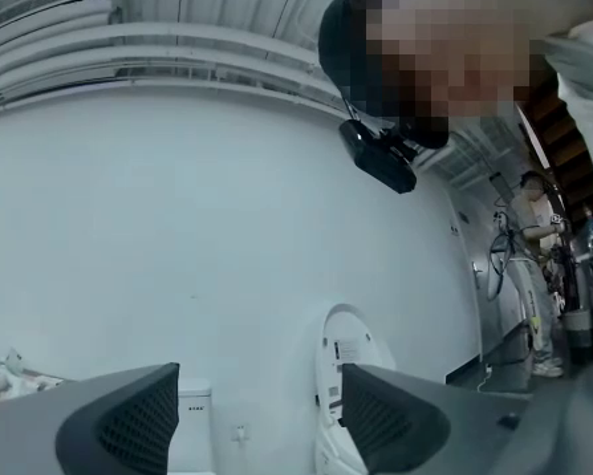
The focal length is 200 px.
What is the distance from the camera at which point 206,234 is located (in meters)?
0.873

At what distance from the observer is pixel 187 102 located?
1.199 metres

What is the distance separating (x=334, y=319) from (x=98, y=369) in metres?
1.072

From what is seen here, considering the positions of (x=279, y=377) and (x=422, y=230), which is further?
(x=422, y=230)

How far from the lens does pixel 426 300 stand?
1395 millimetres

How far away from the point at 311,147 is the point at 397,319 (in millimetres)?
1318

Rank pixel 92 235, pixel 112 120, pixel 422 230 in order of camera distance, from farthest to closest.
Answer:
pixel 422 230
pixel 112 120
pixel 92 235

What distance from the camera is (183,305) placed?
2.296ft

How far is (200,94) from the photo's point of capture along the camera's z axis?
1285 millimetres

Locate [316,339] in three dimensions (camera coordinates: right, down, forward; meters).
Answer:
(0.101, 0.454, 0.838)

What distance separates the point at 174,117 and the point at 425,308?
7.208 feet

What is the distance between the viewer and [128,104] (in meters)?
0.999

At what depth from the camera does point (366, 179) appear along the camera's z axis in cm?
161.7

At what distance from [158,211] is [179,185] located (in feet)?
0.612

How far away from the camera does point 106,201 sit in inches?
28.26

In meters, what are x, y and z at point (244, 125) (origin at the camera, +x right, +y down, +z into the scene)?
(-0.331, -0.787, 1.300)

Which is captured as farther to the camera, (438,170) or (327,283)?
(438,170)

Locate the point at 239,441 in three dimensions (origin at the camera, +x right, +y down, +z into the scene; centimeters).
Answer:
(-20.4, 83.9, 55.0)

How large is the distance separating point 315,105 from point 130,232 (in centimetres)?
156.5

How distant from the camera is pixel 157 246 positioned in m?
0.750

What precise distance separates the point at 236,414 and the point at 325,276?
790 mm

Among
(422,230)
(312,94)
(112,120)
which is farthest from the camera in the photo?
(422,230)

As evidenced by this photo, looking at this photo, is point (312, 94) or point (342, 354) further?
point (312, 94)
